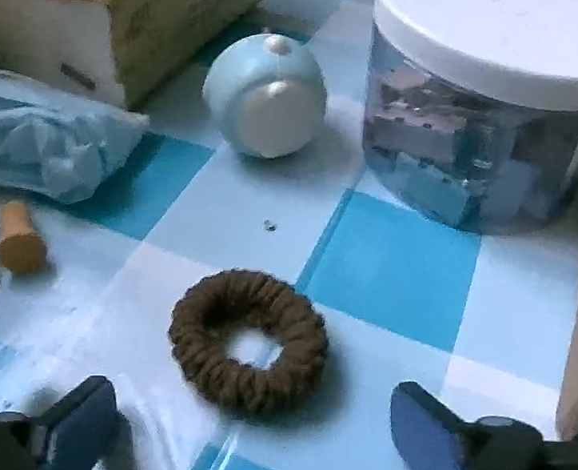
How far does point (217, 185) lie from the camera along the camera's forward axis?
22.8cm

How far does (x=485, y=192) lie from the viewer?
205mm

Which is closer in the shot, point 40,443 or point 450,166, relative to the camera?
point 40,443

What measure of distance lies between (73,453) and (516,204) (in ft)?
0.555

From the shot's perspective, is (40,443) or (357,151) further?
(357,151)

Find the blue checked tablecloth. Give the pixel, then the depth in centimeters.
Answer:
(379, 281), 19.9 centimeters

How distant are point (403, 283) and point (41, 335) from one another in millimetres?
120

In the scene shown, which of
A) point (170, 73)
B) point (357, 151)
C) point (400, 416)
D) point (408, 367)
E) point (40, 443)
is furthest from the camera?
point (170, 73)

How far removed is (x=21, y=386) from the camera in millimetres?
163

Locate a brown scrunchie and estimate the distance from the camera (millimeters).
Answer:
(247, 353), 176 millimeters

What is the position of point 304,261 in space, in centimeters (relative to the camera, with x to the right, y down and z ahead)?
(0.5, 0.9, 20.3)

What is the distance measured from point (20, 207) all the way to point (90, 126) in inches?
1.55

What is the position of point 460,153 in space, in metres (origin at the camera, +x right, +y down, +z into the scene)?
(0.059, -0.028, 0.200)

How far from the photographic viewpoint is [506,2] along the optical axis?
0.655 ft

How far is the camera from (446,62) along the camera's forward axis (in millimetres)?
178

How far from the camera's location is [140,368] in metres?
0.170

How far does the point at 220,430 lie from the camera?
158mm

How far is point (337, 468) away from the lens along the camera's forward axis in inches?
6.00

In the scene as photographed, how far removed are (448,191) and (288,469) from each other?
0.114m
